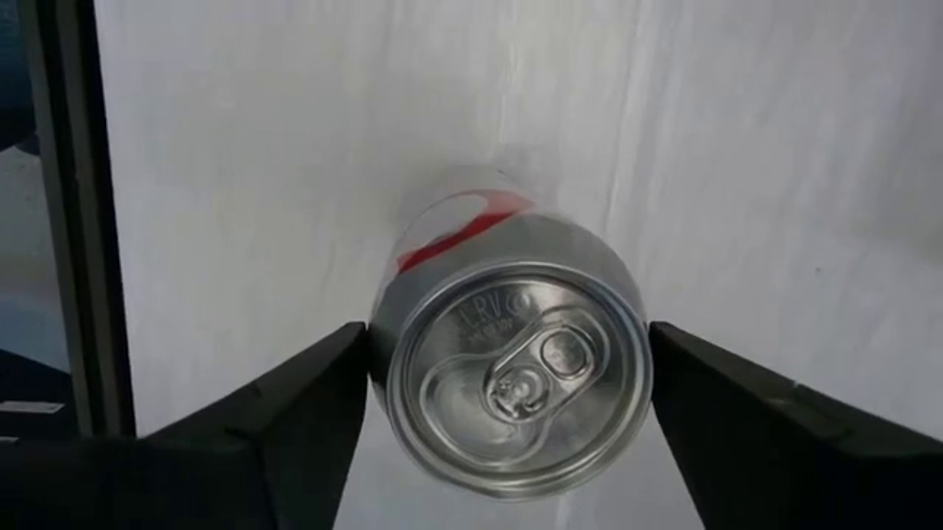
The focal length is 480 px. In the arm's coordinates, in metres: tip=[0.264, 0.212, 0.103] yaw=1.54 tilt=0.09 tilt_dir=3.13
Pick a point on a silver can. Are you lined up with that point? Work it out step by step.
Silver can: pixel (512, 367)
Spot straight below the gripper: (515, 347)
Offset right in the picture: about -0.001 m
Offset up in the picture: about -0.003 m
Picture right, in the arm's axes = (cos(yaw), sin(yaw)) = (cos(1.54), sin(1.54)) = (0.031, 1.000)
Picture up, in the arm's axes = (-sin(yaw), cos(yaw)) = (-1.000, 0.031)
Move = offset right * picture right + offset up * picture up = -0.001 * (0.031, 1.000) + (-0.003) * (-1.000, 0.031) = (0.003, -0.001) m
New position = tip + move = (0.264, 0.212) + (0.003, -0.001) = (0.267, 0.211) m
Distance to move = sqrt(0.003^2 + (-0.001)^2) = 0.003 m
Lined up (within 0.02 m)? 0.003 < 0.02, so yes
